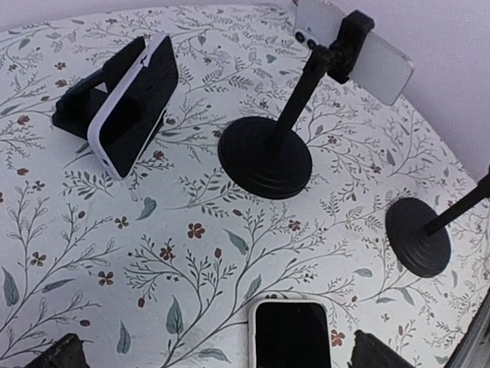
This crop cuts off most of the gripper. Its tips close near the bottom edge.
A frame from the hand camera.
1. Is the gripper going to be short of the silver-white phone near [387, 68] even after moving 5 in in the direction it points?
yes
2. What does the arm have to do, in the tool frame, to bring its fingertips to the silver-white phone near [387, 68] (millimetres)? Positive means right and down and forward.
[170, -79, 245]
